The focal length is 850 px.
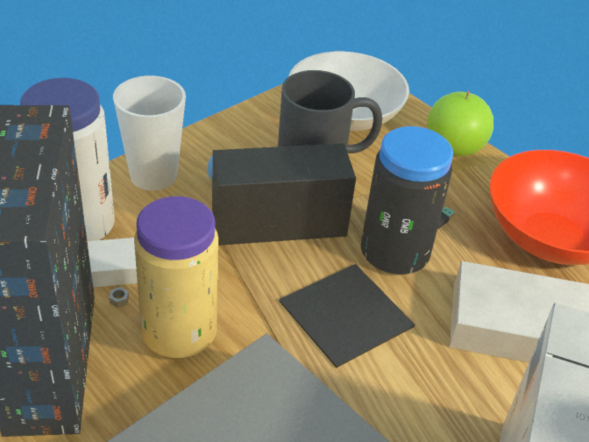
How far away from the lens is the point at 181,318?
0.70 metres

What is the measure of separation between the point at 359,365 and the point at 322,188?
17.2 cm

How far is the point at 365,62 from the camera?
104.5 cm

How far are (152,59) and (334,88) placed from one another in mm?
1793

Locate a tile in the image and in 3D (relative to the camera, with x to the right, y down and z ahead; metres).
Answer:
(346, 315), at (0.048, 0.086, 0.780)

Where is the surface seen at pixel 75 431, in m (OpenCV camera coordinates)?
(-0.173, 0.166, 0.673)

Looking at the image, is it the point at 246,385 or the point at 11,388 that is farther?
the point at 246,385

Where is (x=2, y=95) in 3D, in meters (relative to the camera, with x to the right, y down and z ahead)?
(-0.825, -0.355, 2.406)

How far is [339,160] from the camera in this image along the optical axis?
0.82m

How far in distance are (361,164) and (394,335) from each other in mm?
249

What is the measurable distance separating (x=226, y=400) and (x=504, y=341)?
253 millimetres

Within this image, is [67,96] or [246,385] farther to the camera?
[67,96]

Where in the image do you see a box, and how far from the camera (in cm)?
[524,306], 76.1 cm

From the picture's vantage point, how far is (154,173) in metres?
0.88

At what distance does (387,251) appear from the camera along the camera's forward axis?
2.630 ft

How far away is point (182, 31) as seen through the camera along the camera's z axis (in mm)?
2725

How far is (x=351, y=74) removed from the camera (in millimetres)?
1050

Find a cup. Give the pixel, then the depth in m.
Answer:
(151, 132), 0.833 m

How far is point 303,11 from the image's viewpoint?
287.0 cm

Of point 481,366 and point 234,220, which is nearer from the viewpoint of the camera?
point 481,366
